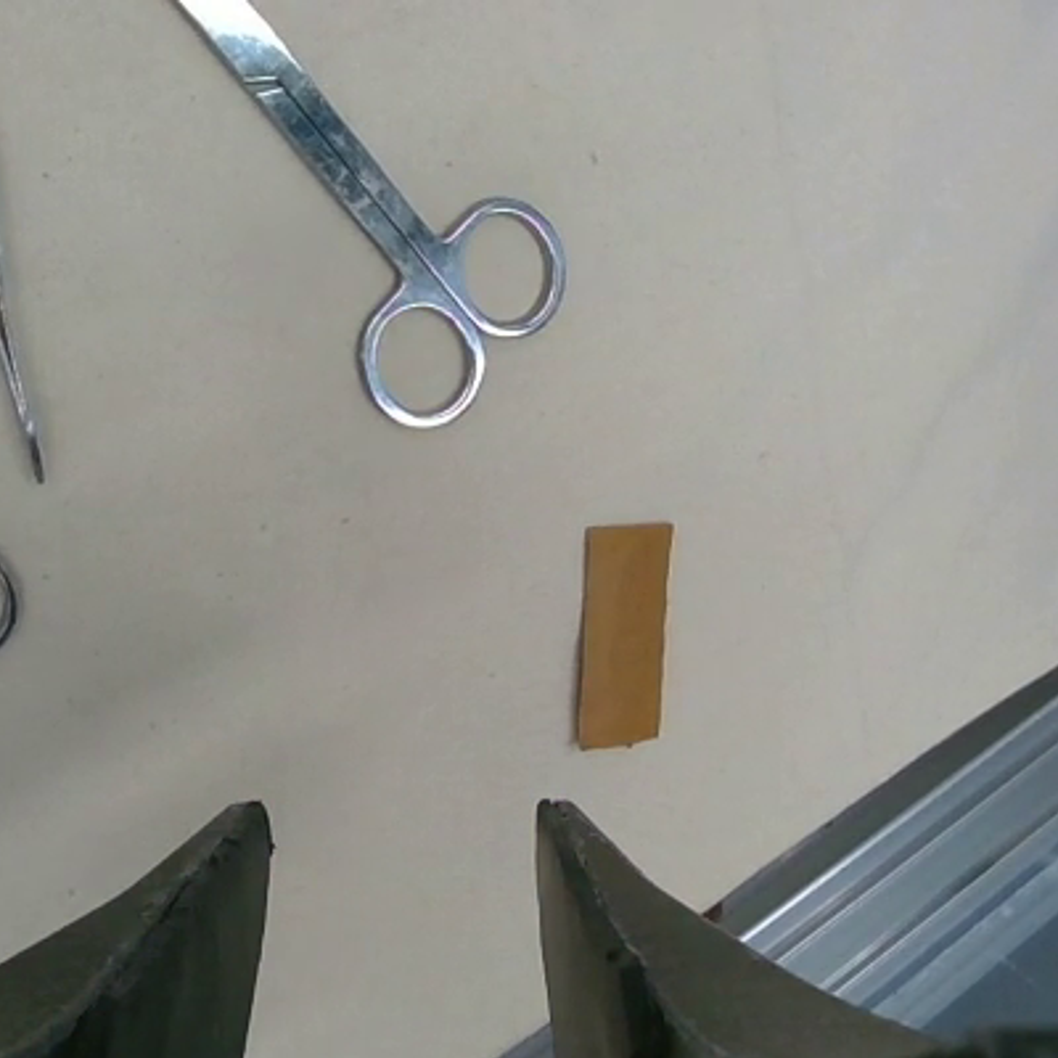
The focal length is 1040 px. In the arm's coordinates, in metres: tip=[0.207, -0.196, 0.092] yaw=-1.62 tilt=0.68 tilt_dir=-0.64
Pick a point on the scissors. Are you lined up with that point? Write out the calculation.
Scissors: at (429, 263)
Spot straight below the gripper: (262, 661)
Offset right in the image ≈ 0.038 m
Offset up in the image ≈ 0.080 m
Image right, in the arm's axes = (cos(yaw), sin(yaw)) = (cos(-1.62), sin(-1.62)) = (-0.049, -0.999)
Image up, in the arm's axes = (-sin(yaw), cos(yaw)) = (0.999, -0.049)
Move = offset right * image right + offset up * image up = 0.038 * (-0.049, -0.999) + 0.080 * (0.999, -0.049) = (0.078, -0.042) m
Target = tip + move = (0.207, -0.196) + (0.078, -0.042) = (0.285, -0.238) m
Distance to move = sqrt(0.078^2 + (-0.042)^2) = 0.089 m
Lined up (within 0.02 m)? 0.089 >= 0.02, so no
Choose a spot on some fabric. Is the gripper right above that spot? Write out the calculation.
Fabric: at (887, 331)
Spot straight below the gripper: (262, 661)
Offset right in the image ≈ 0.168 m
Offset up in the image ≈ 0.068 m
Image right, in the arm's axes = (cos(yaw), sin(yaw)) = (cos(-1.62), sin(-1.62)) = (-0.049, -0.999)
Image up, in the arm's axes = (-sin(yaw), cos(yaw)) = (0.999, -0.049)
Move = offset right * image right + offset up * image up = 0.168 * (-0.049, -0.999) + 0.068 * (0.999, -0.049) = (0.060, -0.171) m
Target = tip + move = (0.207, -0.196) + (0.060, -0.171) = (0.267, -0.367) m
Distance to move = sqrt(0.060^2 + (-0.171)^2) = 0.181 m
Lined up (within 0.02 m)? 0.181 >= 0.02, so no
